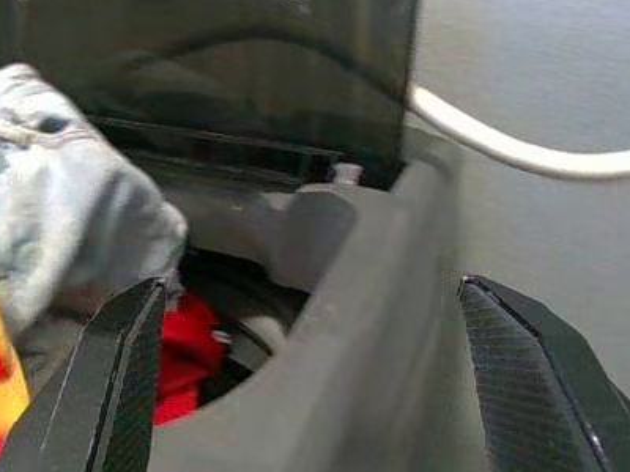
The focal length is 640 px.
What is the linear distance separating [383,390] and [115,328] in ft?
0.879

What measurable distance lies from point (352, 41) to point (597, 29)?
0.698ft

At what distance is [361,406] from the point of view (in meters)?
0.300

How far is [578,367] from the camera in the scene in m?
0.085

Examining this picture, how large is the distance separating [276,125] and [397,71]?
0.108m

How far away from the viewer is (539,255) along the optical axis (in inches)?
24.37

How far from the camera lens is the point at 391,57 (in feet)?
1.417

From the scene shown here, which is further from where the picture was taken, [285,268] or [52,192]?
[285,268]

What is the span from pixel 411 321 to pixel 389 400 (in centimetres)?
5.8

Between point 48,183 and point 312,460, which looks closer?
point 312,460

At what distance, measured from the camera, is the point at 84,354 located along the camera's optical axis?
81 mm

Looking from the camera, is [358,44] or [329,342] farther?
[358,44]

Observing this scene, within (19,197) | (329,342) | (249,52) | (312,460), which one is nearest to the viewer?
(312,460)

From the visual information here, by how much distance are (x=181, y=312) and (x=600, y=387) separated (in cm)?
44.5

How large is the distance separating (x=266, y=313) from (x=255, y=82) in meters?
0.194

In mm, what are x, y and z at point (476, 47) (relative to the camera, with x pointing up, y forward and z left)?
(160, 557, -135)

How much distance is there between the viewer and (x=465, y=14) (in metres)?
0.549

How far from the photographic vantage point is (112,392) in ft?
0.254

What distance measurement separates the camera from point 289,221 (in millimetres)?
467

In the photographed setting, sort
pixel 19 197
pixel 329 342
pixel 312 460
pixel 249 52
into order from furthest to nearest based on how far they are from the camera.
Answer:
pixel 249 52 → pixel 19 197 → pixel 329 342 → pixel 312 460

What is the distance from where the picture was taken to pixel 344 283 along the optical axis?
0.345 meters

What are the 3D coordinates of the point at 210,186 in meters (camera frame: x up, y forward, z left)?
(0.040, 0.503, 0.084)

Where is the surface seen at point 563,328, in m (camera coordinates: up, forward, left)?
(-0.012, 0.093, -0.034)
